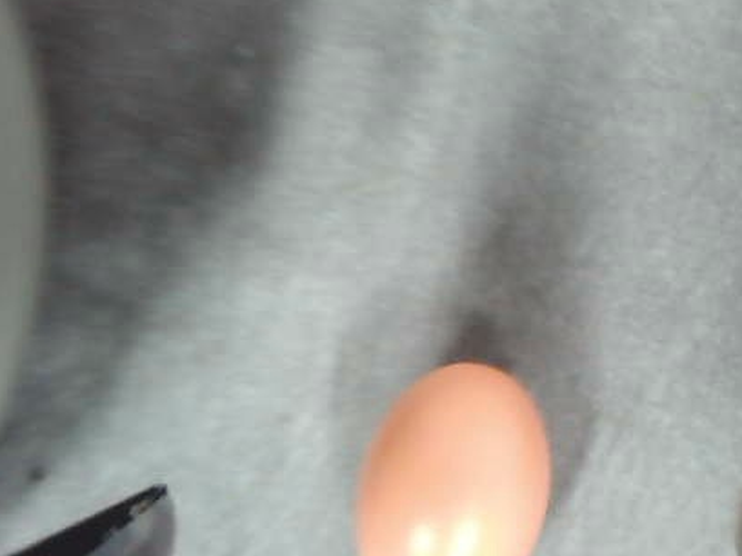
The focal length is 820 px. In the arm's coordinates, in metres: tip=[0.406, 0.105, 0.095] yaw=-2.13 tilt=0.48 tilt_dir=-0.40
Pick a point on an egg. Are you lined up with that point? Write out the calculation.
Egg: pixel (455, 473)
Spot straight below the gripper: (485, 493)
Offset right in the picture: about -0.007 m
Offset up in the picture: about 0.004 m
Picture right, in the arm's axes = (cos(yaw), sin(yaw)) = (cos(-2.13), sin(-2.13)) = (-0.531, -0.848)
Picture up, in the arm's axes = (-sin(yaw), cos(yaw)) = (0.848, -0.531)
Move = offset right * picture right + offset up * picture up = -0.007 * (-0.531, -0.848) + 0.004 * (0.848, -0.531) = (0.007, 0.004) m
New position = tip + move = (0.406, 0.105) + (0.007, 0.004) = (0.413, 0.109) m
Length of the move = sqrt(0.007^2 + 0.004^2) = 0.008 m
Lined up (within 0.02 m)? 0.008 < 0.02, so yes
